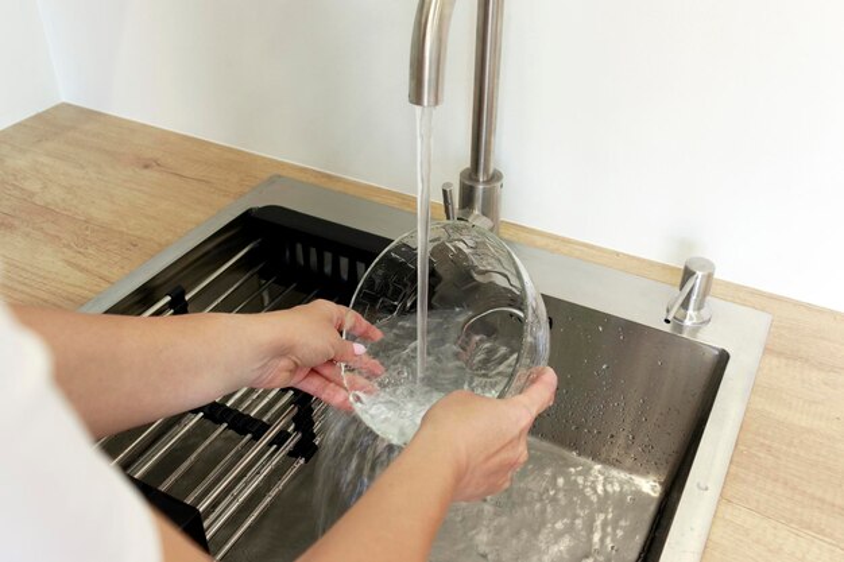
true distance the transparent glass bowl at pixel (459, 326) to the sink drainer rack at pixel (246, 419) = 21.0 cm
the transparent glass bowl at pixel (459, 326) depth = 106.6 cm
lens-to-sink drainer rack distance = 107.8 cm
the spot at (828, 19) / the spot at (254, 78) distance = 64.7 cm
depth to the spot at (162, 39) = 142.3 cm
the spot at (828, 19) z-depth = 103.5 cm
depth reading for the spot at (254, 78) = 138.1 cm
